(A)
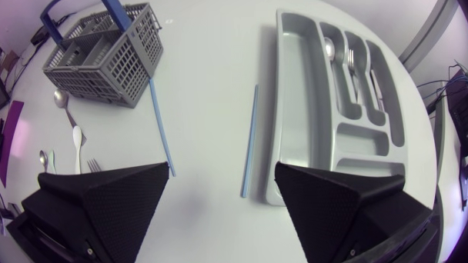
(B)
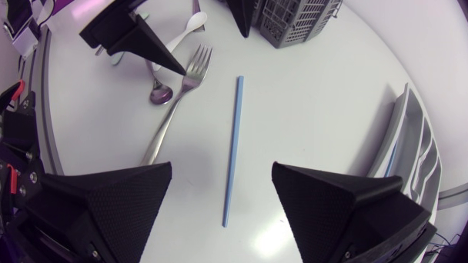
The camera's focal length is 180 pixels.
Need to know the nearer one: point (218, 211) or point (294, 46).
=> point (218, 211)
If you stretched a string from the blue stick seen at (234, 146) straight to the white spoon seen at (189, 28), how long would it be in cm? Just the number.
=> 19.2
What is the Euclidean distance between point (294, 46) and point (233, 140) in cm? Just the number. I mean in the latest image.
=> 20.2
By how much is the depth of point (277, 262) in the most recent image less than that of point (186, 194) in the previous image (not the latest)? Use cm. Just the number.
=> 6.9
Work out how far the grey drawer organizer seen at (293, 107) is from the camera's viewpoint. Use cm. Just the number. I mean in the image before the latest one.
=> 27.2
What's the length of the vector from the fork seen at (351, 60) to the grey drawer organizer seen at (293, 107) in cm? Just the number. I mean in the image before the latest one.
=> 21.6
